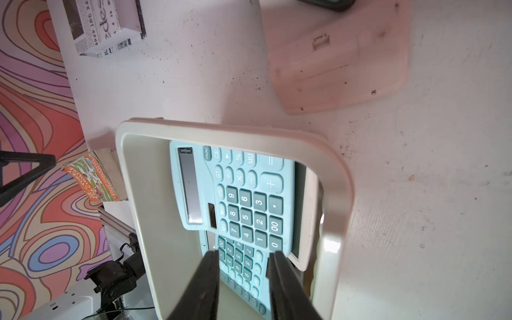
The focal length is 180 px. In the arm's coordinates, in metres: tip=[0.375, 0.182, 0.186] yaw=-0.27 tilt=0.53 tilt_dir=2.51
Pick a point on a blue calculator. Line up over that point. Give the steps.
Blue calculator: pixel (233, 187)
Spot straight below the gripper: (294, 191)
Offset right in the image ≈ -0.069 m
Offset up in the image ≈ -0.010 m (measured parallel to the ground, though from here the point appears above the landing spot)
Image right, in the arm's axes = (cos(yaw), sin(yaw)) = (cos(-0.27), sin(-0.27)) = (0.964, -0.267)
Image up, in the arm's axes = (-sin(yaw), cos(yaw)) = (0.267, 0.964)
Move = offset right × image right + offset up × image up = -0.069 × (0.964, -0.267) + (-0.010) × (0.267, 0.964) = (-0.069, 0.009) m
New position = tip + move = (0.375, 0.182) + (-0.069, 0.009) = (0.306, 0.191) m
Distance to move = √((-0.069)² + 0.009²) = 0.070 m
Lined up before moving (within 0.02 m)? 0.070 ≥ 0.02, so no
